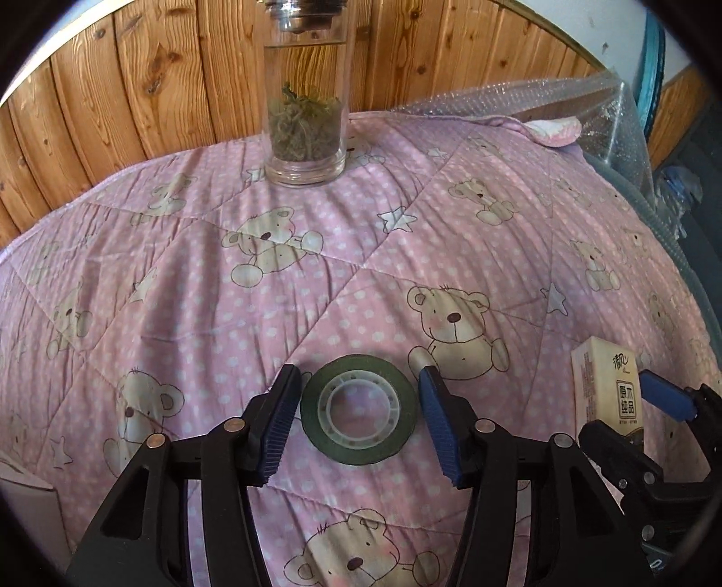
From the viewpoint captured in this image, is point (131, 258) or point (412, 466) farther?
point (131, 258)

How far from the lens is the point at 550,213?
0.215m

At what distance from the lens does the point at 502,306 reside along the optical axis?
151 mm

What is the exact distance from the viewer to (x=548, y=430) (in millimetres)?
110

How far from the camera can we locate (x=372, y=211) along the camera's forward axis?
186mm

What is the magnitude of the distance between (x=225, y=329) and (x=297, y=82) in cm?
16.3

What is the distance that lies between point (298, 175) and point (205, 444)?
19.3 centimetres

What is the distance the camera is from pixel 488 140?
11.48 inches

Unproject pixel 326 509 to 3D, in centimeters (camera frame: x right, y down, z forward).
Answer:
(-1.3, 8.7, 9.1)

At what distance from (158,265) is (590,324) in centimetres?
30.0

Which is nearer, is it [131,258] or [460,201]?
[131,258]

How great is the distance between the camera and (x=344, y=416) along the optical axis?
0.110 meters

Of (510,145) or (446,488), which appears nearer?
(446,488)

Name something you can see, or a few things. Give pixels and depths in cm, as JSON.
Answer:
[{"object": "tape roll", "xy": [359, 409], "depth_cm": 11.3}, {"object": "pink quilt", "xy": [316, 294], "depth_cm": 14.7}]

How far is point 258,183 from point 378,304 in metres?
0.142

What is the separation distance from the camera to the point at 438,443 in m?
0.088

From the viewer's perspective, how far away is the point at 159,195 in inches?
7.42

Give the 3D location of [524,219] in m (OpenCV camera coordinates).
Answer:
(0.144, -0.069, 0.202)
